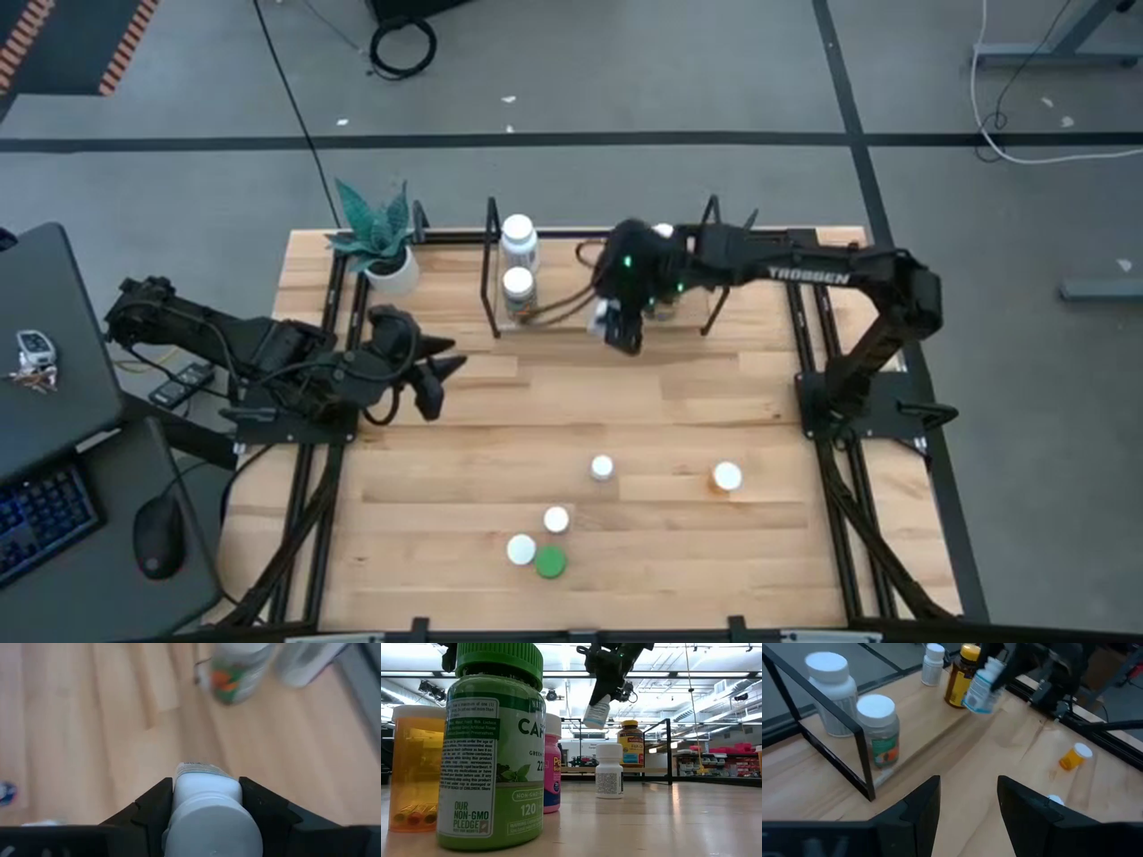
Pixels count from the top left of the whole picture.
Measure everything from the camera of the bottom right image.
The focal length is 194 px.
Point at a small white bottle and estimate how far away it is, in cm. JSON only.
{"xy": [933, 664], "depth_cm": 47.1}
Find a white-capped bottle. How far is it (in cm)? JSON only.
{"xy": [983, 686], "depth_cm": 30.6}
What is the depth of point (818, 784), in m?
0.337
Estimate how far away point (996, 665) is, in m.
0.292
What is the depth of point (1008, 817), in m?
0.091
